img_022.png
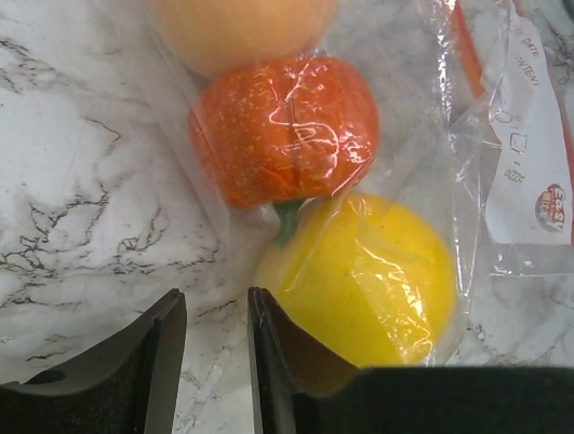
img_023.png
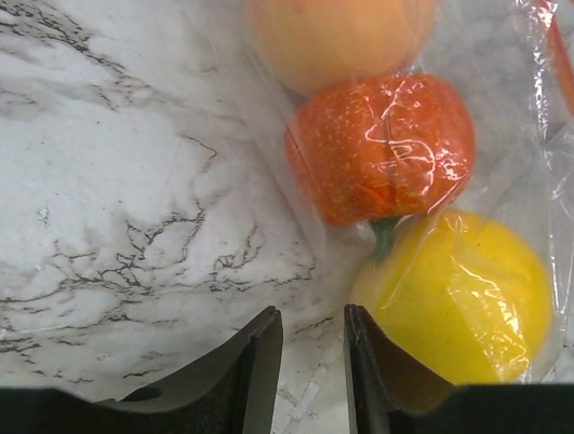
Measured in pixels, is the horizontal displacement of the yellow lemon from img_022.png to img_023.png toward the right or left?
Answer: Right.
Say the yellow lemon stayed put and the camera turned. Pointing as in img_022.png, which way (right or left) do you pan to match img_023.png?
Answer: Left.
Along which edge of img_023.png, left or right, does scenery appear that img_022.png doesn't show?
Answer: Left.
